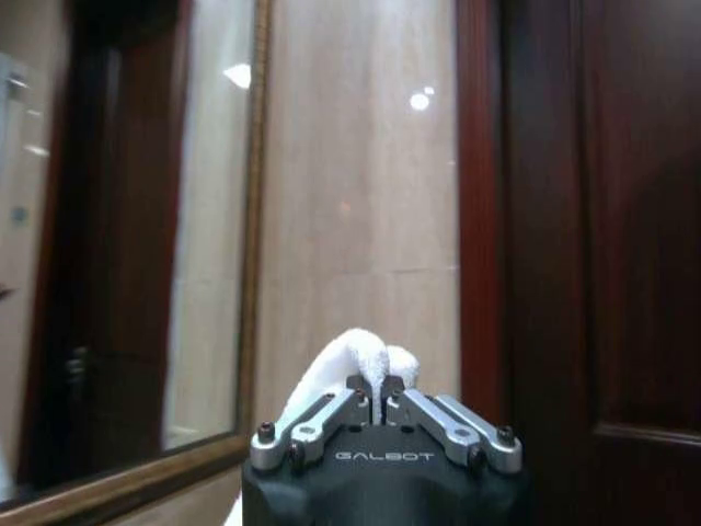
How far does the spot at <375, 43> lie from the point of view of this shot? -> Roughly 0.740 meters
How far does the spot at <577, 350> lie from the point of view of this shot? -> Roughly 0.586 meters
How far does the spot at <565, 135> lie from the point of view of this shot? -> Roughly 0.632 meters
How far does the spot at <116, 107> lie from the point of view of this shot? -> Roughly 1.157 meters
